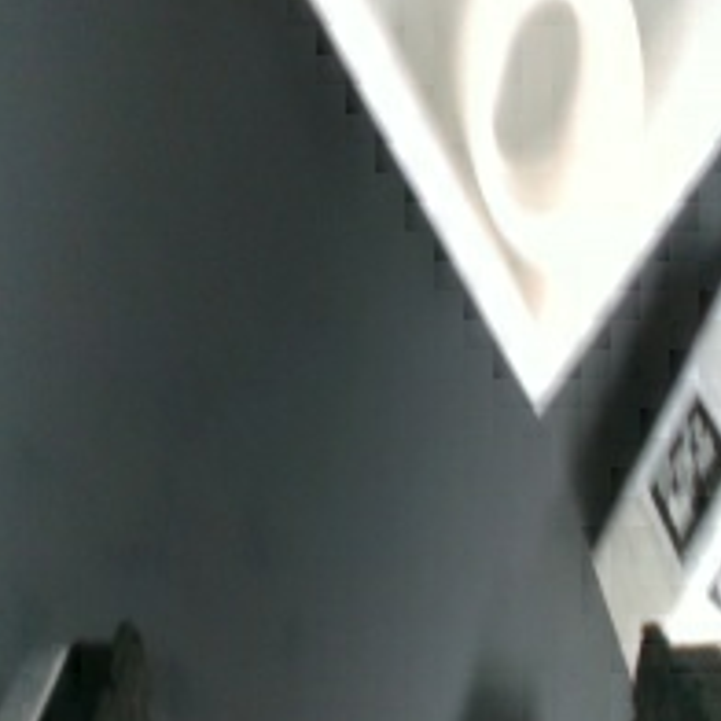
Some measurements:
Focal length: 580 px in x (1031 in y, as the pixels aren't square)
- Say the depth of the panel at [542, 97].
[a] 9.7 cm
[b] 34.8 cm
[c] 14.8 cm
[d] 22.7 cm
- [c] 14.8 cm
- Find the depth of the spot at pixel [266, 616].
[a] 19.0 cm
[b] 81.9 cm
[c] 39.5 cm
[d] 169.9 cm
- [a] 19.0 cm
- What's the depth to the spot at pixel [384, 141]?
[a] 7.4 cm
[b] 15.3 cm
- [b] 15.3 cm
